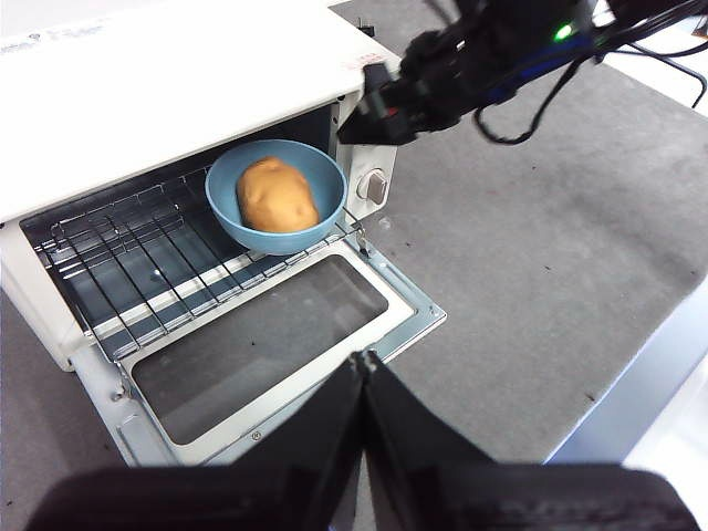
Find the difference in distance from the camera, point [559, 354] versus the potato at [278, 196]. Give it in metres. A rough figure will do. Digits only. 0.07
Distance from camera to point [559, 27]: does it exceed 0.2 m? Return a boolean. true
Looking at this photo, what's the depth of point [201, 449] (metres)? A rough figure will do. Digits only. 0.42
